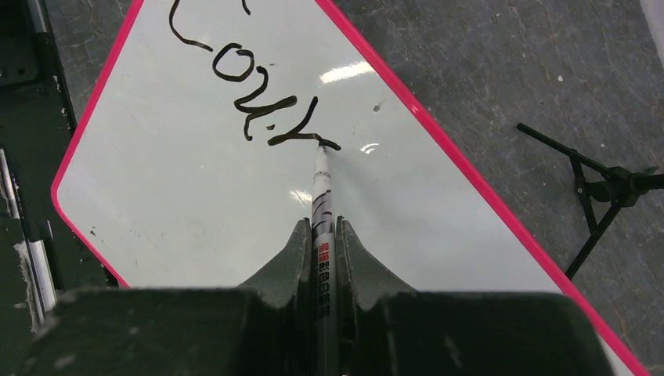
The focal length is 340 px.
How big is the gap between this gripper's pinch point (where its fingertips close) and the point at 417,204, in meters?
0.058

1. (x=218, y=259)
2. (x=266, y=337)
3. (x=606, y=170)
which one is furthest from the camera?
(x=606, y=170)

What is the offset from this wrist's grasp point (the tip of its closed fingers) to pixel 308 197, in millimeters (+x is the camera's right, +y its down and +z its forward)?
(-12, -12, 55)

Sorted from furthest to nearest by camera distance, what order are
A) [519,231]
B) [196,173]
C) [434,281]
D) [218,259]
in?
[218,259] → [196,173] → [434,281] → [519,231]

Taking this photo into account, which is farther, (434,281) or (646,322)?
(646,322)

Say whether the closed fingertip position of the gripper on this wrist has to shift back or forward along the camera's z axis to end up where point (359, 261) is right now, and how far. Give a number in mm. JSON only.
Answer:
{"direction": "back", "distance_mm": 55}

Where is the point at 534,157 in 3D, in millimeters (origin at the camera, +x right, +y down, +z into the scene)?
(245, -38, 404)

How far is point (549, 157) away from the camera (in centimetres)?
40.7

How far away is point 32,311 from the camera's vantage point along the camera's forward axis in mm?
319

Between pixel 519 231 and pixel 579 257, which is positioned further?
pixel 579 257

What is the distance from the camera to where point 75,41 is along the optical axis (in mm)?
351

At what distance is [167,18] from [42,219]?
264 mm

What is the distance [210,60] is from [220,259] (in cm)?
13.7

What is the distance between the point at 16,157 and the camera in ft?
1.085

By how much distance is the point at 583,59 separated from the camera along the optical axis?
426 millimetres

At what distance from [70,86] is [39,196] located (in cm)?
11.6

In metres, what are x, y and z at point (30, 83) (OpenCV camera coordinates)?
(-0.302, -0.107, 0.339)

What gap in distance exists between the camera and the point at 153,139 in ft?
0.759

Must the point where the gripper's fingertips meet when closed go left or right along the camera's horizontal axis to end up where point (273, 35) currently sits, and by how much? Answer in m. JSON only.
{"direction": "left", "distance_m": 0.028}

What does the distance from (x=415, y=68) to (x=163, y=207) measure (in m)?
0.309

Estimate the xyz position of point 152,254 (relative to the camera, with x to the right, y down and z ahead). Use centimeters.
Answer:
(-14.6, 5.3, 27.6)

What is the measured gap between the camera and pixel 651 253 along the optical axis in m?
0.412

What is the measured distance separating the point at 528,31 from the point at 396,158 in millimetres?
371

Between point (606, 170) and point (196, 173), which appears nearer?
point (196, 173)

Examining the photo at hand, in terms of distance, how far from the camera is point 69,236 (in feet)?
1.091

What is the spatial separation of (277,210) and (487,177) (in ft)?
0.926

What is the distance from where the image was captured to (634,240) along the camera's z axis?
41.1cm
